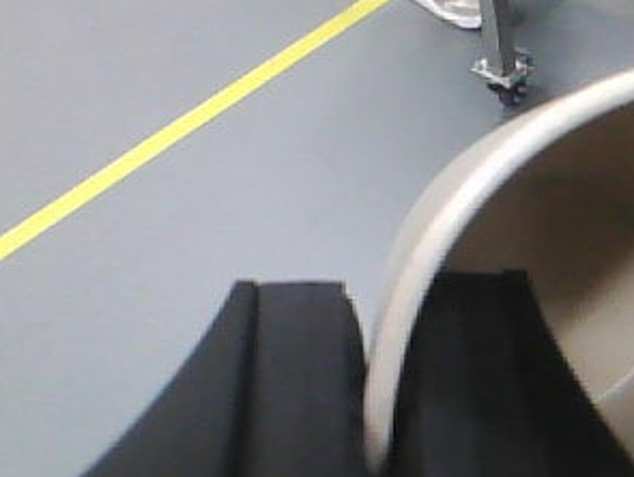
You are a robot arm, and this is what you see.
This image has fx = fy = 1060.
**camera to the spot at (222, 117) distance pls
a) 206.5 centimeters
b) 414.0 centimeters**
a

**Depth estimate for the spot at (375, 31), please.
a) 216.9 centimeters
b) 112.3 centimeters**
a

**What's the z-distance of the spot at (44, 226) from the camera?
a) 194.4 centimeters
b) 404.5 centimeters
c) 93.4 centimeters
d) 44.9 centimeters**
a

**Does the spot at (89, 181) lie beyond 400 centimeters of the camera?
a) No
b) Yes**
a

